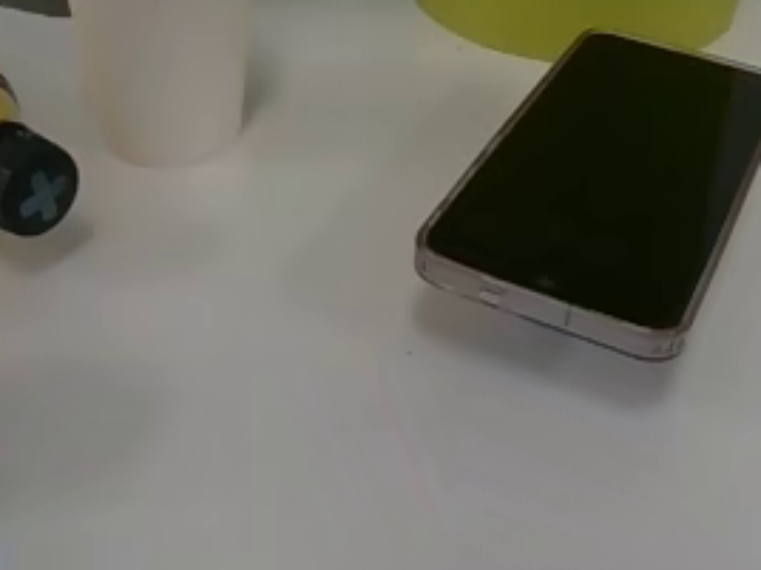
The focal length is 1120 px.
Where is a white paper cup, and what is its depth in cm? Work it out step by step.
Pixel: (157, 9)
Endpoints: (75, 26), (248, 26)
Span in pixels = 248 - 75 = 173 px
Physical span ≈ 5.9 cm
Distance from the camera = focal length · physical span / span in pixels = 1120 · 5.9 / 173 = 38.2 cm
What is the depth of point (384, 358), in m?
0.329
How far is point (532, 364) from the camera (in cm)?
33.0
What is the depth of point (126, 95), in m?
0.387
